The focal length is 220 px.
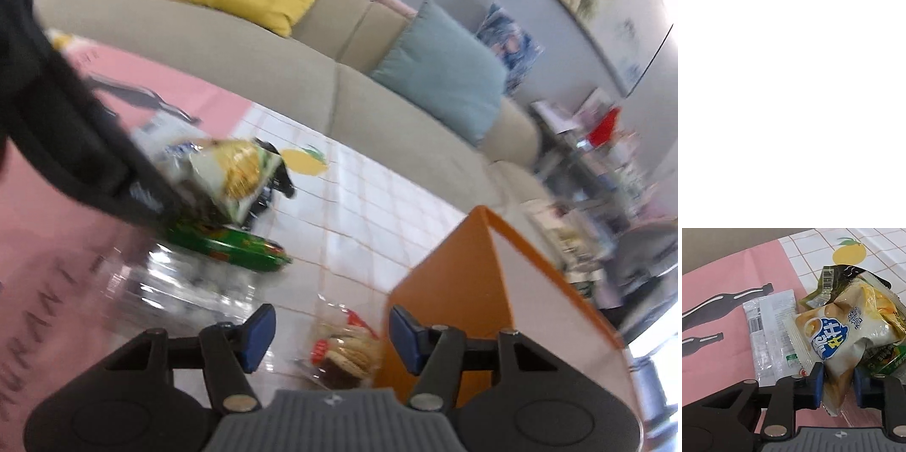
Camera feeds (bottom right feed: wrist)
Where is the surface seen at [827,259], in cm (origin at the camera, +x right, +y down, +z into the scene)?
(4.6, -11.6, 29.8)

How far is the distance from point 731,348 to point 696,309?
9.7 centimetres

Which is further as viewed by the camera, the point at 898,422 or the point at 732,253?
the point at 732,253

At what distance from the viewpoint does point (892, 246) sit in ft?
0.971

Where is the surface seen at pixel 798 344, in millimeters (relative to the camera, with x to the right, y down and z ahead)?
(4, 4, 188)

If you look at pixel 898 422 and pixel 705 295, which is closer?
pixel 898 422

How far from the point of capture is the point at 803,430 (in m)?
0.065

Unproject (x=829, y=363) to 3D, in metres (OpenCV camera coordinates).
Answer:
(0.025, 0.016, 0.151)

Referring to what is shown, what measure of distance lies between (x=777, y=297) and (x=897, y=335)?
5.91 inches

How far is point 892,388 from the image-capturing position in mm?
87

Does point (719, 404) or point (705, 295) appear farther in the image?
point (705, 295)

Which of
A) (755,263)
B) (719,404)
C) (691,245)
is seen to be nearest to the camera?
(719,404)

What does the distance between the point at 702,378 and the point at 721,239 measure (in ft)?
0.980

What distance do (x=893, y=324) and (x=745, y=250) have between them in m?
0.296

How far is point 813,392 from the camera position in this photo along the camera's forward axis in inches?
3.95

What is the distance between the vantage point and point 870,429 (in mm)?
62

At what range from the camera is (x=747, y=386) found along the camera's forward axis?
0.317 ft

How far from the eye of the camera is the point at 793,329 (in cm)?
20.0

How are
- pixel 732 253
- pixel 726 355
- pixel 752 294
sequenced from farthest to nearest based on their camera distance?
1. pixel 732 253
2. pixel 752 294
3. pixel 726 355

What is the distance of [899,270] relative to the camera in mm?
260

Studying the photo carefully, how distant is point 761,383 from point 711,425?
13.1cm

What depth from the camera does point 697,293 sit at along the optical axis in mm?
304

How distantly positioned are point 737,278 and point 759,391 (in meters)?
0.245
